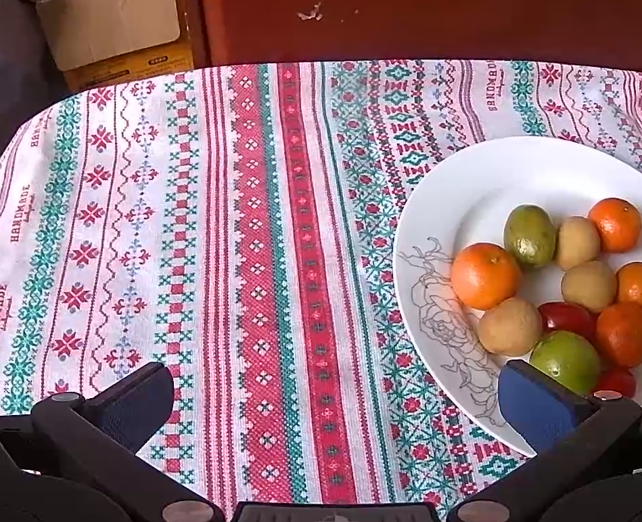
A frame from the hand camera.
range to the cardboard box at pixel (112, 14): 36cm
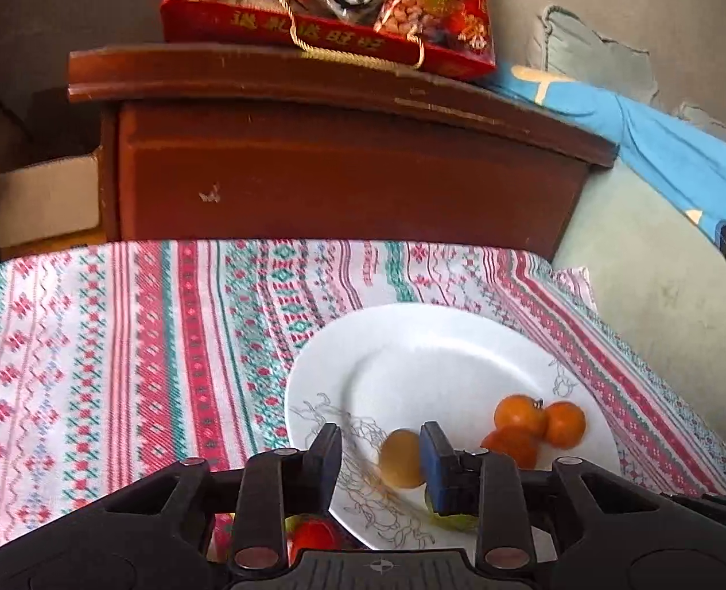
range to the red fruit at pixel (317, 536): 15cm
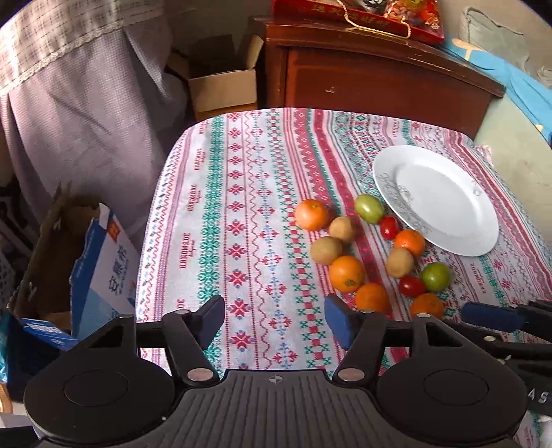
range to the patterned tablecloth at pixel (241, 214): 27cm
